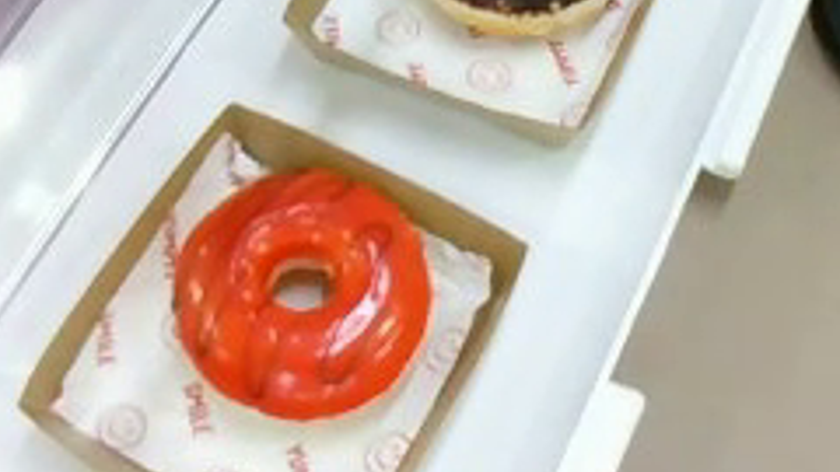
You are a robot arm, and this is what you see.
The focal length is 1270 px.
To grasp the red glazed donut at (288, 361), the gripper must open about 9 centimetres.
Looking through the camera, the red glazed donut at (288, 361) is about 42 centimetres away.
